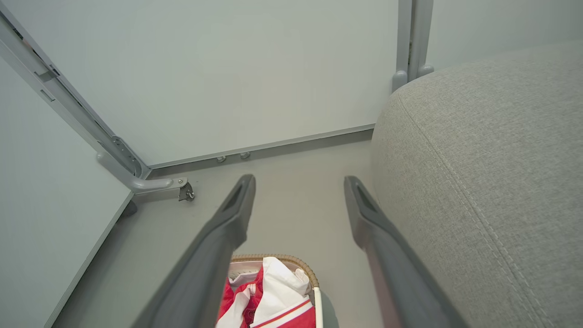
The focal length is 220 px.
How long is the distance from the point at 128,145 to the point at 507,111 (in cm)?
96.5

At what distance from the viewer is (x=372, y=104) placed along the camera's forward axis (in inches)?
25.27

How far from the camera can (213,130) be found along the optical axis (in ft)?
2.374

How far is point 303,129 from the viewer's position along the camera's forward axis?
28.02 inches

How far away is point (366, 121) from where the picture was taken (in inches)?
26.77

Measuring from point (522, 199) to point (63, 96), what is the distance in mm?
946

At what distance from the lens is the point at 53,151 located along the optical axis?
533mm

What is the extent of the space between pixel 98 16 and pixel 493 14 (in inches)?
36.03

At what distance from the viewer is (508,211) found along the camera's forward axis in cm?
17.2

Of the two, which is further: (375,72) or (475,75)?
(375,72)

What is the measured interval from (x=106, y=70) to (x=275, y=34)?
1.557 ft

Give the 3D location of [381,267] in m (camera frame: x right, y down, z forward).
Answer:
(0.028, 0.032, 0.068)

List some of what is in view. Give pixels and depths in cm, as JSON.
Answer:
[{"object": "jerseys", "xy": [273, 296], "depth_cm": 31.8}, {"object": "grey seat", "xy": [491, 173], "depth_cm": 19.7}]

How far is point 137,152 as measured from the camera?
2.593ft

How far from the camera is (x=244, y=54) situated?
56.5cm

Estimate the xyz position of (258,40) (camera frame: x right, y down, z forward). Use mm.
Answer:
(-78, -297, 541)

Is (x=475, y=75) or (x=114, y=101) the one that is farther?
(x=114, y=101)
